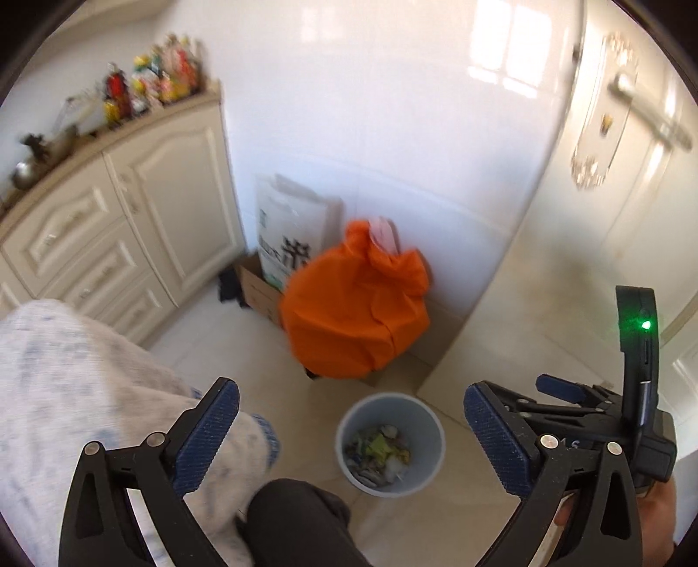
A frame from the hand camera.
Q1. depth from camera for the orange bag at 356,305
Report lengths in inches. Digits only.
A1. 24.9

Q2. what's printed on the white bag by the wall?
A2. It has a large black character printed on the front, with smaller marks above it.

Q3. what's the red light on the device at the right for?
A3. It's green, not red; purpose unclear.

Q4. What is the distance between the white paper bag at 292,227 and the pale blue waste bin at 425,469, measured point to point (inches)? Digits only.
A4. 27.1

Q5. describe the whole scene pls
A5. A kitchen corner with cream cabinets, bottles on the counter and a pale door on the right. An orange bag and a white bag rest against the wall, with a round bin holding some trash on the floor in front. Gripper jaws show at the bottom, and someone's knee and patterned clothing or cloth are at the lower left.

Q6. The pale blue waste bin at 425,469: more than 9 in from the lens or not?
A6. yep

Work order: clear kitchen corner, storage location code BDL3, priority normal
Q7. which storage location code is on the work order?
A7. The storage location code is BDL3.

